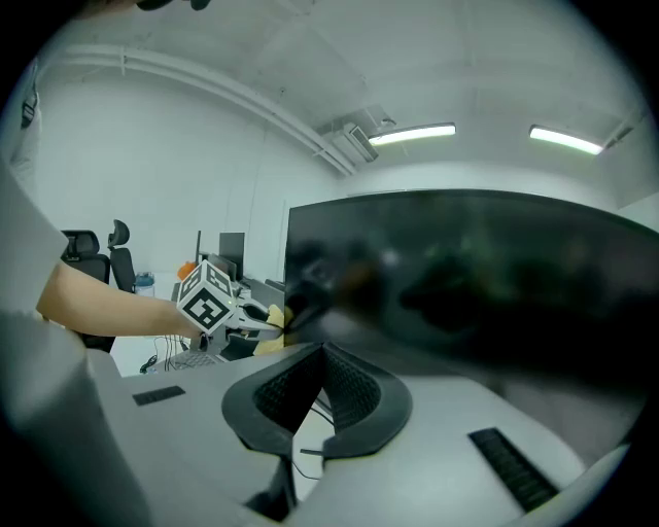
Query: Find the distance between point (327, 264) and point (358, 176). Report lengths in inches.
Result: 129.0 inches.
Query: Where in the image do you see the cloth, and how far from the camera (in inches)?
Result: (270, 320), 12.2 inches
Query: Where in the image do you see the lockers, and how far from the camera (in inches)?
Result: Lockers not found.
